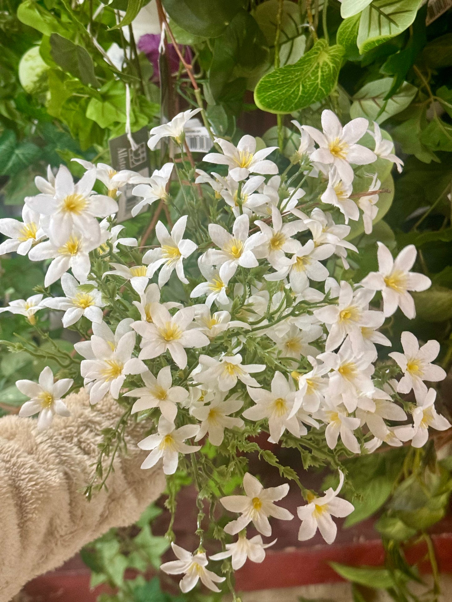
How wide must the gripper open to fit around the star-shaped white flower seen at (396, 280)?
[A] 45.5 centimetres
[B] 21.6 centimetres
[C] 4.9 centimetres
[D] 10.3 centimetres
C
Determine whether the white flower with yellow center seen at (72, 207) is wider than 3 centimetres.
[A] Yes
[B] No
A
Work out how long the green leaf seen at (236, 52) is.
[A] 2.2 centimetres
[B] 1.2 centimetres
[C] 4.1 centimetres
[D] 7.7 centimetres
D
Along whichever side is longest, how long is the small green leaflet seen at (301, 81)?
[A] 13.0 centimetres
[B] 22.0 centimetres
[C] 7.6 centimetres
C
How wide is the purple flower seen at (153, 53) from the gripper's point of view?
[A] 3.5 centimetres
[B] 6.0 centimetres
B
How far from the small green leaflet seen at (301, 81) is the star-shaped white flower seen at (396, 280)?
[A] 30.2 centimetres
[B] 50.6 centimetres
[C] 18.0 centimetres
C
